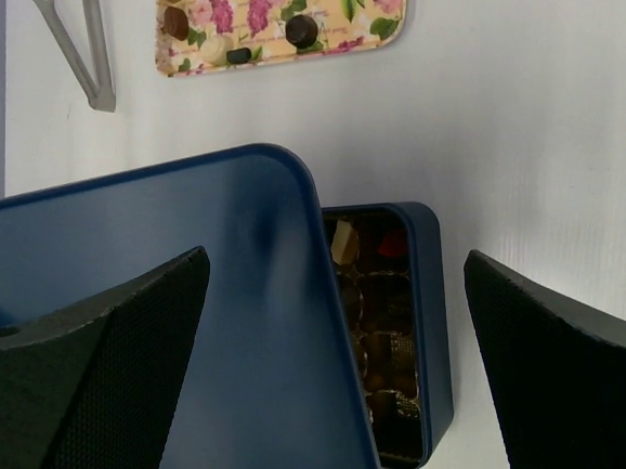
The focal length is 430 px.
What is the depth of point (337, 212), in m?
0.305
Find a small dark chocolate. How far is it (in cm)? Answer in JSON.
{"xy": [240, 55], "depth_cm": 40.4}
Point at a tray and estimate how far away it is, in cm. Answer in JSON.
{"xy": [240, 1], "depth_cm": 41.2}
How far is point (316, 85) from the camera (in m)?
0.376
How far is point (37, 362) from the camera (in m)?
0.066
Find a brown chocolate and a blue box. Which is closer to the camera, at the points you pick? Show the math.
Brown chocolate: pixel (175, 23), depth ≈ 44.5 cm
Blue box: pixel (272, 399), depth ≈ 18.0 cm
Compare the depths: 18.0 < 44.5
Answer: blue box
